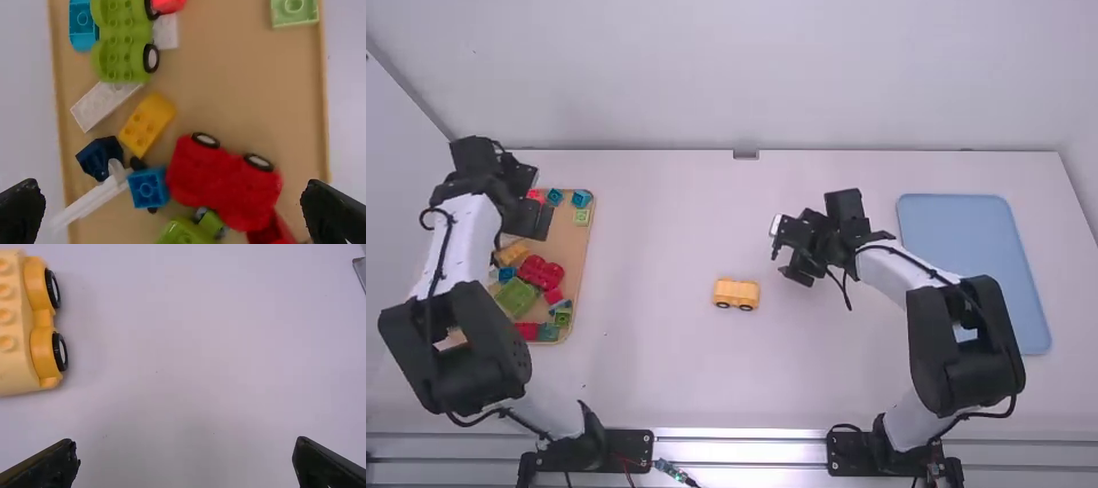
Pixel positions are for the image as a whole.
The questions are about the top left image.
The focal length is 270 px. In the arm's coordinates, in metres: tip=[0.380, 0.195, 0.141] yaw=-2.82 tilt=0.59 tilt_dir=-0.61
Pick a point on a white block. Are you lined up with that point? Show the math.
White block: at (104, 104)
Where the gripper would land: (237, 135)
Error right in the image ≈ -0.131 m
Error up in the image ≈ 0.028 m
Image right, in the arm's axes = (cos(yaw), sin(yaw)) = (cos(-2.82), sin(-2.82)) = (-0.949, -0.316)
Image up, in the arm's axes = (-sin(yaw), cos(yaw)) = (0.316, -0.949)
Move = error right · image right + error up · image up = -0.131 · (-0.949, -0.316) + 0.028 · (0.316, -0.949) = (0.133, 0.015) m
Target = tip + move = (0.380, 0.195) + (0.133, 0.015) = (0.513, 0.210) m
Distance to move = √(0.133² + 0.015²) = 0.134 m
Lined up (within 0.02 m)? 0.134 ≥ 0.02, so no
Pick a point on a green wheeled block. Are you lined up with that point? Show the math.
Green wheeled block: at (121, 32)
Where the gripper would land: (237, 135)
Error right in the image ≈ -0.100 m
Error up in the image ≈ 0.095 m
Image right, in the arm's axes = (cos(yaw), sin(yaw)) = (cos(-2.82), sin(-2.82)) = (-0.949, -0.316)
Image up, in the arm's axes = (-sin(yaw), cos(yaw)) = (0.316, -0.949)
Move = error right · image right + error up · image up = -0.100 · (-0.949, -0.316) + 0.095 · (0.316, -0.949) = (0.125, -0.059) m
Target = tip + move = (0.380, 0.195) + (0.125, -0.059) = (0.505, 0.136) m
Distance to move = √(0.125² + (-0.059)²) = 0.138 m
Lined up (within 0.02 m)? 0.138 ≥ 0.02, so no
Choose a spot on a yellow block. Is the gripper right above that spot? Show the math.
Yellow block: at (148, 124)
Where the gripper would land: (237, 135)
Error right in the image ≈ -0.079 m
Error up in the image ≈ 0.009 m
Image right, in the arm's axes = (cos(yaw), sin(yaw)) = (cos(-2.82), sin(-2.82)) = (-0.949, -0.316)
Image up, in the arm's axes = (-sin(yaw), cos(yaw)) = (0.316, -0.949)
Move = error right · image right + error up · image up = -0.079 · (-0.949, -0.316) + 0.009 · (0.316, -0.949) = (0.078, 0.016) m
Target = tip + move = (0.380, 0.195) + (0.078, 0.016) = (0.458, 0.211) m
Distance to move = √(0.078² + 0.016²) = 0.080 m
Lined up (within 0.02 m)? 0.080 ≥ 0.02, so no
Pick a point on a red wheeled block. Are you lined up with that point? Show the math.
Red wheeled block: at (223, 181)
Where the gripper would land: (237, 135)
Error right in the image ≈ -0.009 m
Error up in the image ≈ -0.036 m
Image right, in the arm's axes = (cos(yaw), sin(yaw)) = (cos(-2.82), sin(-2.82)) = (-0.949, -0.316)
Image up, in the arm's axes = (-sin(yaw), cos(yaw)) = (0.316, -0.949)
Move = error right · image right + error up · image up = -0.009 · (-0.949, -0.316) + (-0.036) · (0.316, -0.949) = (-0.003, 0.037) m
Target = tip + move = (0.380, 0.195) + (-0.003, 0.037) = (0.377, 0.232) m
Distance to move = √((-0.003)² + 0.037²) = 0.037 m
Lined up (within 0.02 m)? 0.037 ≥ 0.02, so no
